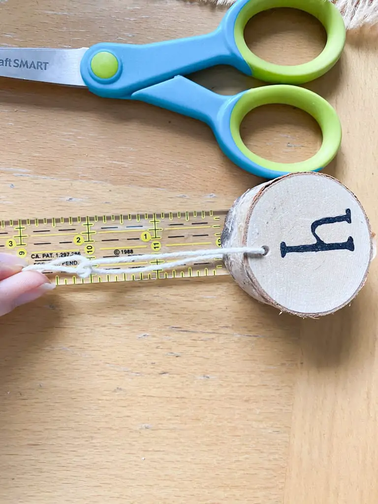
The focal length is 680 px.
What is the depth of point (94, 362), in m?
0.26
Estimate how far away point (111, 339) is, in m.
0.26
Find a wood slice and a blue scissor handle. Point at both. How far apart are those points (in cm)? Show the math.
Wood slice: at (300, 243), depth ≈ 23.5 cm
Blue scissor handle: at (235, 113), depth ≈ 25.6 cm
Difference in the image plane ≈ 5.4 cm
Depth difference = 25.6 − 23.5 = 2.1 cm
Distance = √(difference in the image plane² + depth difference²) = √(5.4² + 2.1²) = 5.8 cm
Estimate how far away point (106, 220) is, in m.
0.27
